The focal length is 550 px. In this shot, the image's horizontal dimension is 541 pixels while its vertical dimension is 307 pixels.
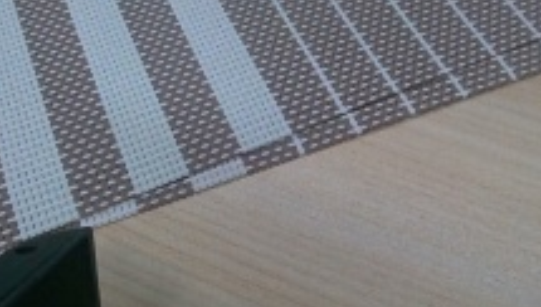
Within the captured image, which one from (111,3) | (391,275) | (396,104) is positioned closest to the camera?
(391,275)

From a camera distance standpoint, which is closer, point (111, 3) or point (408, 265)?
point (408, 265)

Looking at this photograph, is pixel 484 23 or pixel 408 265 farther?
pixel 484 23

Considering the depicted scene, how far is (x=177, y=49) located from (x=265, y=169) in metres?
0.04

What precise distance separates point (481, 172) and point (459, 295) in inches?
1.08

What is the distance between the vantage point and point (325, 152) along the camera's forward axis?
114 millimetres

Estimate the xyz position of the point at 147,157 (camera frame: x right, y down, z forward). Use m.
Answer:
(-0.025, 0.001, 0.116)

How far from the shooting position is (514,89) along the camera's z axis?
12.1 cm

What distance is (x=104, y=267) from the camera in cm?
10.4

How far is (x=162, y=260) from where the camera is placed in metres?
0.10

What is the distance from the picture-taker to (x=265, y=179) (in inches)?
4.40

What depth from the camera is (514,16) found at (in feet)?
0.43

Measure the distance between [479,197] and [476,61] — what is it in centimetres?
3.6

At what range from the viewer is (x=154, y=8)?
0.457ft

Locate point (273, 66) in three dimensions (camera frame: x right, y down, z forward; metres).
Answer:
(0.001, -0.020, 0.127)

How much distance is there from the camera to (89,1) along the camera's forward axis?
142mm

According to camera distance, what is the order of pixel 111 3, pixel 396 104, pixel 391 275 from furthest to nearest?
pixel 111 3
pixel 396 104
pixel 391 275

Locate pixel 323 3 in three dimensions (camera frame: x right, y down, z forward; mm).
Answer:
(13, -36, 137)

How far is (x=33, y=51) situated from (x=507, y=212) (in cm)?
11.1

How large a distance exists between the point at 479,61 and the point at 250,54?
5.3 cm

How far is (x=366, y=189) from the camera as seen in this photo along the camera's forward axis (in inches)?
4.30
